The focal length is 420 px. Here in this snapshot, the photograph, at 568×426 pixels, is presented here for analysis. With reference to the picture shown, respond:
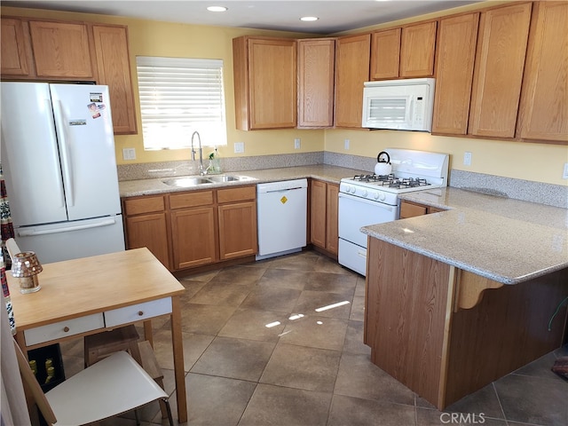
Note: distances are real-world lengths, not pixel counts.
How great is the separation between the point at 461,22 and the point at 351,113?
4.39ft

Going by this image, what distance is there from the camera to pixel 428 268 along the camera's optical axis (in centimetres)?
212

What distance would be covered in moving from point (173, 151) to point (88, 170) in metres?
1.14

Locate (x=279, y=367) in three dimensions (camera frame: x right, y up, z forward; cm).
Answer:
(-3, -95, 257)

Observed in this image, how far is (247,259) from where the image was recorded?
4.27 meters

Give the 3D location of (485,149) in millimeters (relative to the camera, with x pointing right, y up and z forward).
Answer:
(1623, 510, 3354)

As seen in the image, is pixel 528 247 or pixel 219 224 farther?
pixel 219 224

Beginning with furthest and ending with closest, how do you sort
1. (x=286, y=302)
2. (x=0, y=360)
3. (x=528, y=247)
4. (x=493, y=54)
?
(x=286, y=302), (x=493, y=54), (x=528, y=247), (x=0, y=360)

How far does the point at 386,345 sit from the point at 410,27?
253 cm

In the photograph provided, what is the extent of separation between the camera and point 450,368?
2.13 metres

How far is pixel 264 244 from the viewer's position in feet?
13.9

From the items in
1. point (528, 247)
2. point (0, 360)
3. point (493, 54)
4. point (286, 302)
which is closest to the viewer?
point (0, 360)

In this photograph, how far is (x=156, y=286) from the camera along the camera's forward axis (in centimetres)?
189

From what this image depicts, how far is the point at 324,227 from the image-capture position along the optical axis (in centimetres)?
429

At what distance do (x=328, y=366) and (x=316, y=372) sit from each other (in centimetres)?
10

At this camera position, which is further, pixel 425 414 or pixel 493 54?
pixel 493 54

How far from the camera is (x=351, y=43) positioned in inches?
157

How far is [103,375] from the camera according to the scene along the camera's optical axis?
1771 millimetres

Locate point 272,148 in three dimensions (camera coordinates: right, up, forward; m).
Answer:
(-0.13, 0.73, 4.75)

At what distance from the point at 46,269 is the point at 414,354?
1.97 metres

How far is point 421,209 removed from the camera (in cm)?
313

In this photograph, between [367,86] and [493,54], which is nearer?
[493,54]

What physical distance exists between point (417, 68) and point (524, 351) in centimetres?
223
